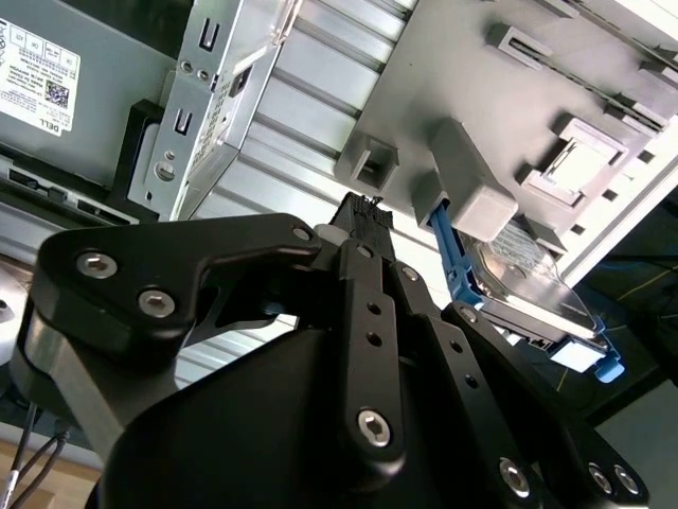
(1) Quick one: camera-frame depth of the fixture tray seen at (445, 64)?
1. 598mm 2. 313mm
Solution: 2. 313mm
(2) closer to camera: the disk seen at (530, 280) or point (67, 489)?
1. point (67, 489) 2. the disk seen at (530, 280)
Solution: 2. the disk seen at (530, 280)
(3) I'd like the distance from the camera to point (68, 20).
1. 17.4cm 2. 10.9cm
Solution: 1. 17.4cm
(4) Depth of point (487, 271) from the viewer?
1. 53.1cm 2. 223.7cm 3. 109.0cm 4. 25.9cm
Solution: 4. 25.9cm
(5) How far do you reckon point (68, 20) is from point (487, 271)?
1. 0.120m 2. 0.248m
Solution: 2. 0.248m
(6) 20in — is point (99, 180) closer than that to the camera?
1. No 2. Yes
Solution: 2. Yes
